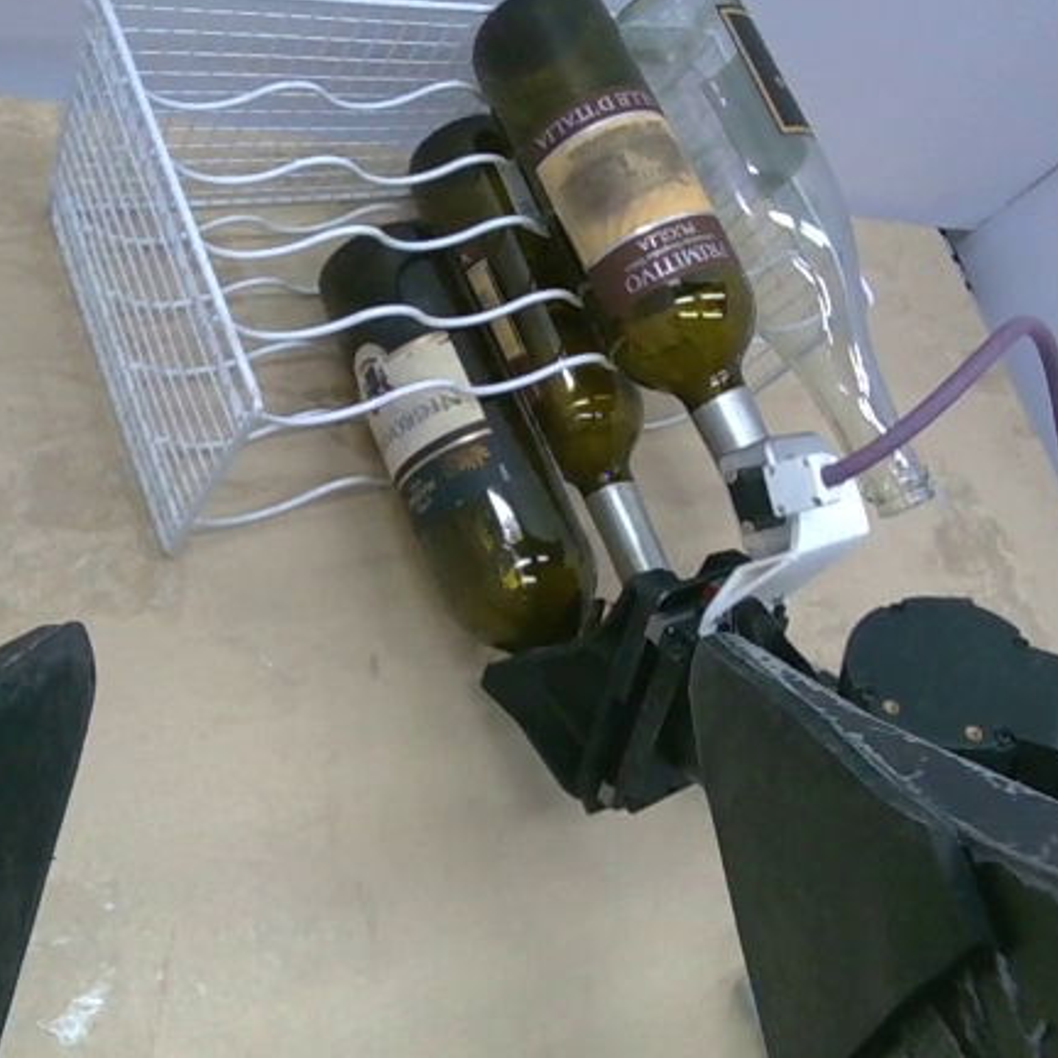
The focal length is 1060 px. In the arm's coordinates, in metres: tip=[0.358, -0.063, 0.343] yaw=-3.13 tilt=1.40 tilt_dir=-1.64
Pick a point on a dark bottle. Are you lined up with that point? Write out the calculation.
Dark bottle: at (569, 96)
Where the gripper would land if lowered vertically: (61, 939)
Error right in the image: about 0.144 m
Error up in the image: about 0.357 m
Image right, in the arm's axes = (cos(yaw), sin(yaw)) = (cos(-3.13), sin(-3.13)) = (-1.000, -0.012)
Image up, in the arm's axes = (-sin(yaw), cos(yaw)) = (0.012, -1.000)
Move = error right * image right + error up * image up = 0.144 * (-1.000, -0.012) + 0.357 * (0.012, -1.000) = (-0.140, -0.359) m
Target = tip + move = (0.358, -0.063) + (-0.140, -0.359) = (0.218, -0.422) m
Length of the move = sqrt((-0.140)^2 + (-0.359)^2) = 0.385 m
Lined up (within 0.02 m)? 0.385 >= 0.02, so no
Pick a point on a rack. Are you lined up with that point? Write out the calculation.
Rack: at (258, 96)
Where the gripper would land if lowered vertically: (61, 939)
Error right in the image: about 0.009 m
Error up in the image: about 0.357 m
Image right, in the arm's axes = (cos(yaw), sin(yaw)) = (cos(-3.13), sin(-3.13)) = (-1.000, -0.012)
Image up, in the arm's axes = (-sin(yaw), cos(yaw)) = (0.012, -1.000)
Move = error right * image right + error up * image up = 0.009 * (-1.000, -0.012) + 0.357 * (0.012, -1.000) = (-0.005, -0.357) m
Target = tip + move = (0.358, -0.063) + (-0.005, -0.357) = (0.353, -0.420) m
Length of the move = sqrt((-0.005)^2 + (-0.357)^2) = 0.357 m
Lined up (within 0.02 m)? 0.357 >= 0.02, so no
